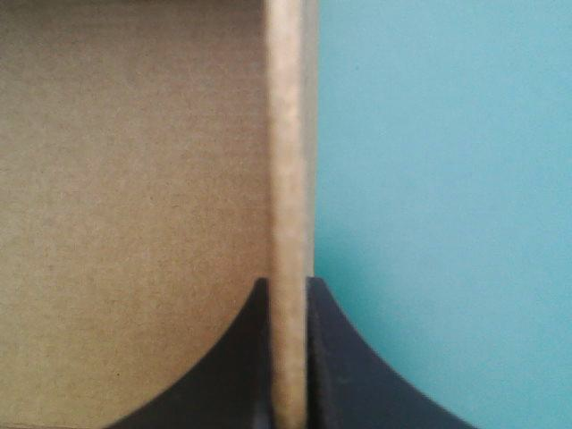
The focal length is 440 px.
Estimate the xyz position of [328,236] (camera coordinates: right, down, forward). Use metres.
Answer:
(0.040, 0.039, 0.403)

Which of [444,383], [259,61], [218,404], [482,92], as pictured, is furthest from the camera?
[482,92]

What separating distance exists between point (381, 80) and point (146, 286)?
0.34 meters

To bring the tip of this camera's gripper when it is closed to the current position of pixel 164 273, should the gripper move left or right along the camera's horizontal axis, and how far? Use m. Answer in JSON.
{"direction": "left", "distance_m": 0.048}

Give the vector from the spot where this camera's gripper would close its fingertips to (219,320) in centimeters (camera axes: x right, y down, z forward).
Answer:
(-2.7, 1.7, 4.9)

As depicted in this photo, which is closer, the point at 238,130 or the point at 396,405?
the point at 396,405

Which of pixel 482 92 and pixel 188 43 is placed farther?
pixel 482 92

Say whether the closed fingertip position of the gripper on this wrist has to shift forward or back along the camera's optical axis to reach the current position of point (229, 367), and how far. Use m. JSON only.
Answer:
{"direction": "back", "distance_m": 0.046}

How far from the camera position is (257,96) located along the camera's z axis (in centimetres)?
15.8

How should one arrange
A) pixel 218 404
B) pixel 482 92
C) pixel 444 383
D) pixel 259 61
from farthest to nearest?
pixel 482 92 → pixel 444 383 → pixel 259 61 → pixel 218 404

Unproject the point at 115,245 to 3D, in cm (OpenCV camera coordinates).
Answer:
(-6.6, 2.0, 17.2)

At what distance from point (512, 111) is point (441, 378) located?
0.24 metres

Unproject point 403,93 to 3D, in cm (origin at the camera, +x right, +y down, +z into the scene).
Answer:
(11.5, -9.8, 43.2)

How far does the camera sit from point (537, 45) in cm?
42.2

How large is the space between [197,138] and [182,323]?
2.86 inches

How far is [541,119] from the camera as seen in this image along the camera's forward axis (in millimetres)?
400

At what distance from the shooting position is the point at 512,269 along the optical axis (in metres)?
0.37

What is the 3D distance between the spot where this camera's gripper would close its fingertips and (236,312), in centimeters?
5.3

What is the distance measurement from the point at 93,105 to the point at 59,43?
1.03 inches

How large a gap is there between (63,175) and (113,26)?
6.0 centimetres

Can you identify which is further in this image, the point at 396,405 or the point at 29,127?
the point at 29,127

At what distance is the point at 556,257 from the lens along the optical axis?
36.4 centimetres

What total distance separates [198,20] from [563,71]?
0.39 metres

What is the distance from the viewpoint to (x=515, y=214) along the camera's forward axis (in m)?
0.38

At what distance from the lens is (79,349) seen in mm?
180

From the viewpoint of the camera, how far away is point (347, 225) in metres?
0.40

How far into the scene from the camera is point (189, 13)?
0.519 ft
